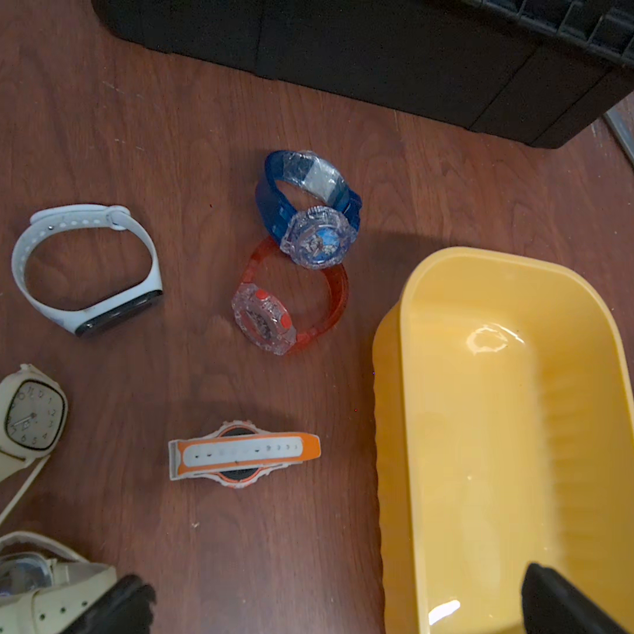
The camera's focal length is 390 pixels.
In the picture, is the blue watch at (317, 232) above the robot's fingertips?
Yes.
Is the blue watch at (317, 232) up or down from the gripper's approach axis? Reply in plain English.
Move up.
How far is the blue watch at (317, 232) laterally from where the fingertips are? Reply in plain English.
Probably 0.015 metres to the left.
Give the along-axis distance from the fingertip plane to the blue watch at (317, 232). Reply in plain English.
That'd be 0.161 metres.
